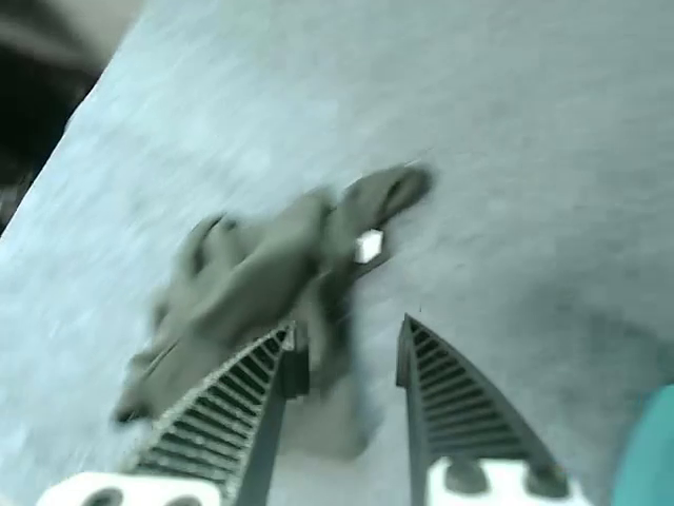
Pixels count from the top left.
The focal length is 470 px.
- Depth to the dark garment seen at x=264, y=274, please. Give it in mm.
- 249 mm.
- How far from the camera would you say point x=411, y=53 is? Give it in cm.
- 34 cm.
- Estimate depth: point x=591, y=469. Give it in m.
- 0.25 m.
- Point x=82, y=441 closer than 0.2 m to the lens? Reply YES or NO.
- NO.
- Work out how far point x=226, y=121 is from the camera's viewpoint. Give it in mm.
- 362 mm.
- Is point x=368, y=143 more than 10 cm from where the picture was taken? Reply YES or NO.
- YES.
